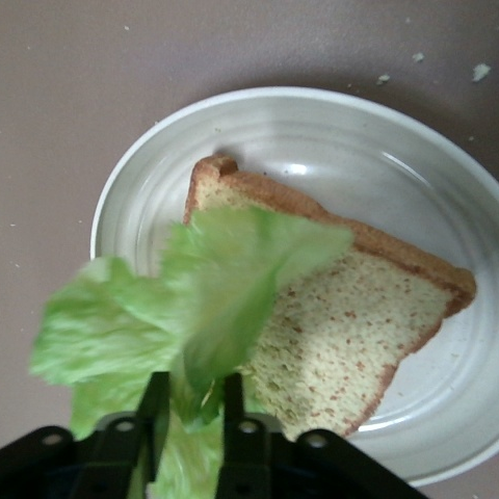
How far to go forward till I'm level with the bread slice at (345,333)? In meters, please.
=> About 0.009 meters, forward only.
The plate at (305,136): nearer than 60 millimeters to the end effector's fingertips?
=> no
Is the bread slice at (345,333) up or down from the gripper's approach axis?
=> Go up.
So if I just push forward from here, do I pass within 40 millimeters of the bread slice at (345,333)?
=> no
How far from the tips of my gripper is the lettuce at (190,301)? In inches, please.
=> 1.6 inches.
